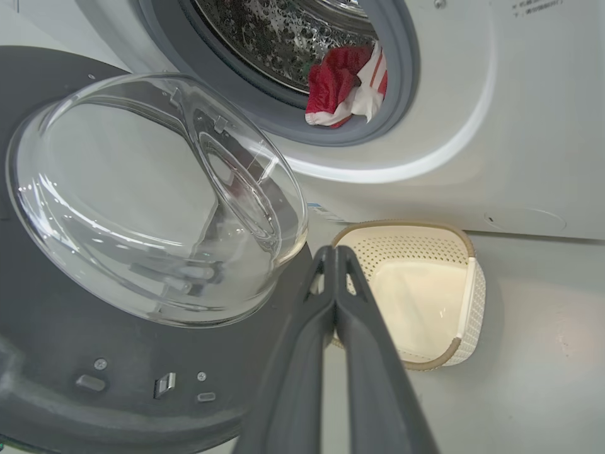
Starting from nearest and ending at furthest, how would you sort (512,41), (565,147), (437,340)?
(512,41) → (565,147) → (437,340)

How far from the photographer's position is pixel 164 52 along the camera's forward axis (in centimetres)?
40.4

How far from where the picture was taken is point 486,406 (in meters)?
0.403

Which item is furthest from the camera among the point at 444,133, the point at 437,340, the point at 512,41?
the point at 437,340

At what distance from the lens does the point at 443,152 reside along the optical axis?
1.154 feet

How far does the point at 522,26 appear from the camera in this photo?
0.202 m

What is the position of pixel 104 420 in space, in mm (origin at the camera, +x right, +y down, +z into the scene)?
(-114, 111, 172)

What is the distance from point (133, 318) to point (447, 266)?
45.7cm

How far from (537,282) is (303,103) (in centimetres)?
45.5

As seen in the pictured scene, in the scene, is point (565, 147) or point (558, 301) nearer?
point (565, 147)

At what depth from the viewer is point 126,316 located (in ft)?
0.657

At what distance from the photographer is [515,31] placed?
20.8 centimetres

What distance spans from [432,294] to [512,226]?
0.610 ft

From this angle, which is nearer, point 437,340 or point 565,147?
point 565,147

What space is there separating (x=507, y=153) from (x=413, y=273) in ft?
1.047

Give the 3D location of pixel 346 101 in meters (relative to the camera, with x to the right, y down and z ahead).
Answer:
(0.062, -0.176, 0.442)

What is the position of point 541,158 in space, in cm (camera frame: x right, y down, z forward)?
(23.1, -6.7, 28.6)

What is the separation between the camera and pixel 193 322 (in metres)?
0.232

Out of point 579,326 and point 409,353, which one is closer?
point 579,326

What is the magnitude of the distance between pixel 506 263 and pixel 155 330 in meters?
0.519

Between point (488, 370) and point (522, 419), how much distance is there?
75 mm

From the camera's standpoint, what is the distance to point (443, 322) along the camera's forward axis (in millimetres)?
502

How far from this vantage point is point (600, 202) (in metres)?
0.302
